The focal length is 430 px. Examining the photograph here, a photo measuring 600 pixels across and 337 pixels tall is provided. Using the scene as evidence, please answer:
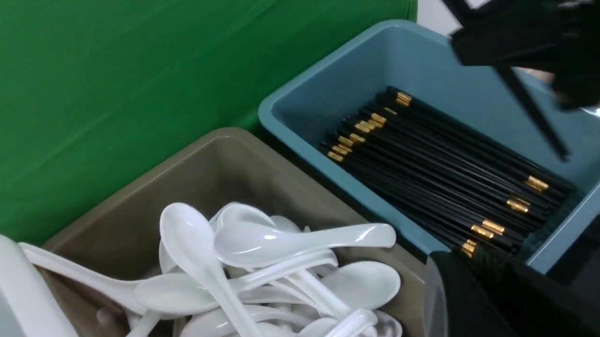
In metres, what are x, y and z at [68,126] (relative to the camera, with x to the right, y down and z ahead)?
(-0.176, -0.032, 0.329)

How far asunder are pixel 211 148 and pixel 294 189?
0.10m

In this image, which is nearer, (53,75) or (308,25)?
(53,75)

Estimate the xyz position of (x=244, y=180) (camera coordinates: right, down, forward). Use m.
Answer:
(-0.057, 0.012, 0.442)

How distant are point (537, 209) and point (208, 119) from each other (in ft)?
1.13

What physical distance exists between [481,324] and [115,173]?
359mm

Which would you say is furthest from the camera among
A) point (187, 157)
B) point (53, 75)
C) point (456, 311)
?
point (187, 157)

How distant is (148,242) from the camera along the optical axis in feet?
1.40

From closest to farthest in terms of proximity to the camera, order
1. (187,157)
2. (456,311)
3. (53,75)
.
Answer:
(456,311)
(53,75)
(187,157)

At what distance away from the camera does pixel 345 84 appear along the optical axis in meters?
0.52

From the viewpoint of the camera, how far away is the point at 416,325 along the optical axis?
34.6cm

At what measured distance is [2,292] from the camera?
280 mm

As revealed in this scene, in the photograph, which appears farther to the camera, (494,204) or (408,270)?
(494,204)

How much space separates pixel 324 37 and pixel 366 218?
221 mm

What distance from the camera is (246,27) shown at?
399 millimetres

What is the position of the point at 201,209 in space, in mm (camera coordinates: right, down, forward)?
(-104, 44, 453)

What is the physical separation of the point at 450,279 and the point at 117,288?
315 millimetres

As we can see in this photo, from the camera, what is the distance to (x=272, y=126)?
433 mm

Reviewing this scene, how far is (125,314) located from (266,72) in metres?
0.27

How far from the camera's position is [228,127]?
0.45 m

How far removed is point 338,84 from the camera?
0.51 m

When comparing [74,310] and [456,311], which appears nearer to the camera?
[456,311]

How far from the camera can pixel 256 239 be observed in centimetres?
34.8
